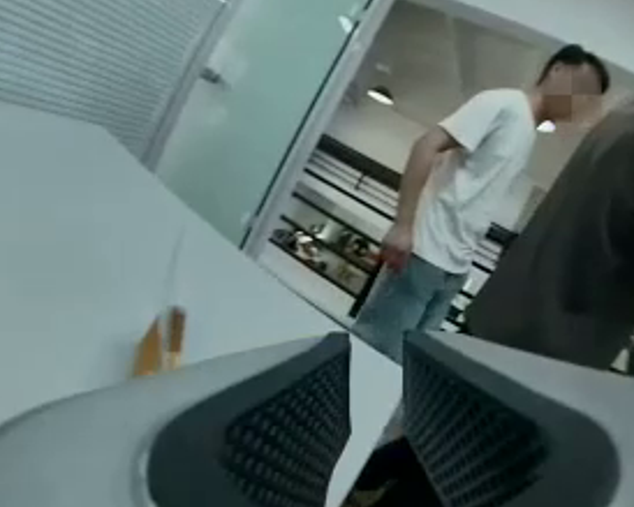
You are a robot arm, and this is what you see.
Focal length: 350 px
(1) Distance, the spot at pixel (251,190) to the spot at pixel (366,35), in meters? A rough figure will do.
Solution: 1.17 m
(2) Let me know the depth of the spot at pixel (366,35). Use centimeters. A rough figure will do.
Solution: 180 cm
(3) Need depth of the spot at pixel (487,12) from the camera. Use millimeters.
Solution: 1577 mm
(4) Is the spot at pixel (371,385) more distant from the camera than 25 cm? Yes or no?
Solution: yes
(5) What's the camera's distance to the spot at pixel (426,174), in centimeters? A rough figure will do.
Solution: 102 cm
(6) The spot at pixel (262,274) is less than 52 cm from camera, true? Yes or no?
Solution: no
